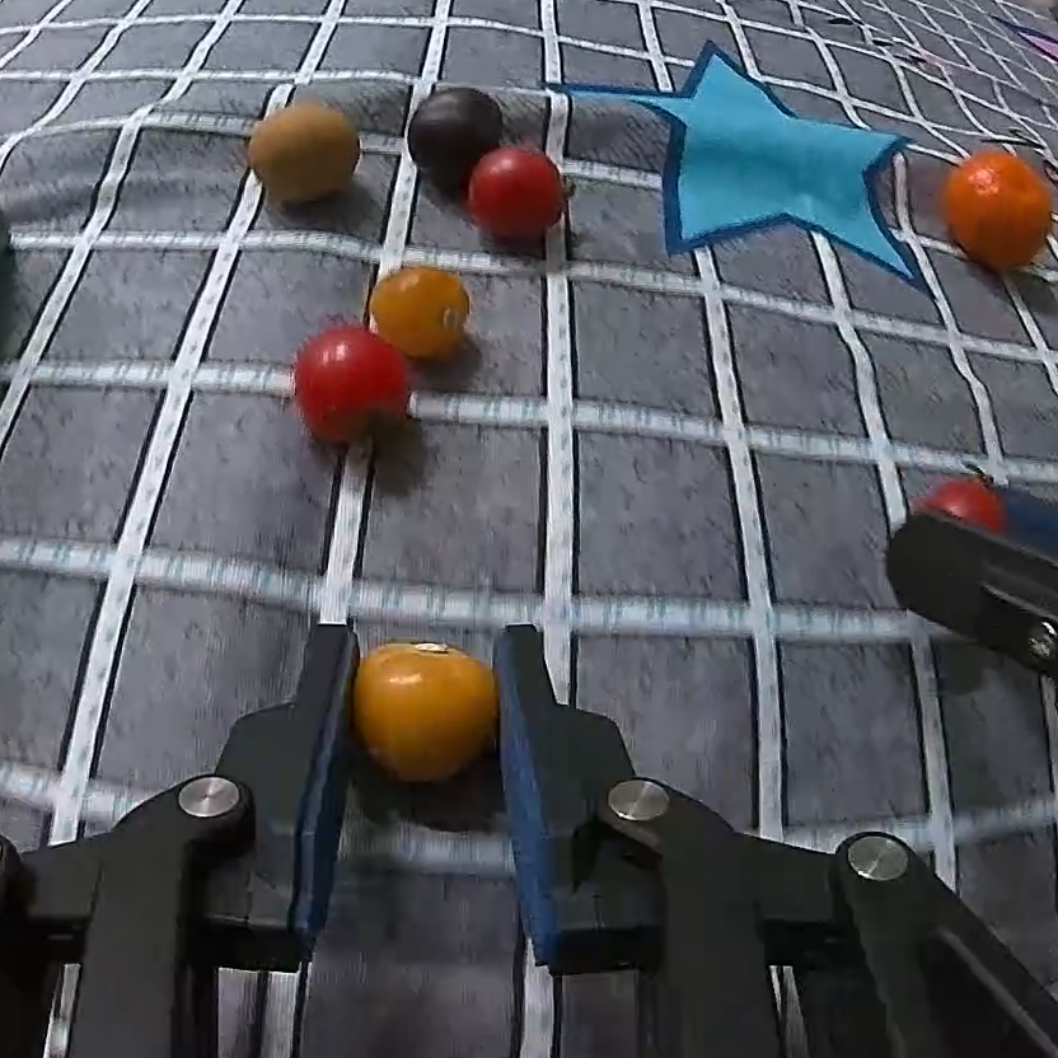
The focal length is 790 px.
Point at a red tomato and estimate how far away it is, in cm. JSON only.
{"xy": [352, 384], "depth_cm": 14.2}
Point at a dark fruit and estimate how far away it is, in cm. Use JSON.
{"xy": [454, 134], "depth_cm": 18.5}
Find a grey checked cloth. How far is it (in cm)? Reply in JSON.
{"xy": [674, 369], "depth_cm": 16.8}
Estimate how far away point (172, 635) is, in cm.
12.8
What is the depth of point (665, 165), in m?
0.208
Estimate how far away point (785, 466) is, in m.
0.156
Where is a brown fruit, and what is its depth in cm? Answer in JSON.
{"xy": [305, 153], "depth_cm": 17.7}
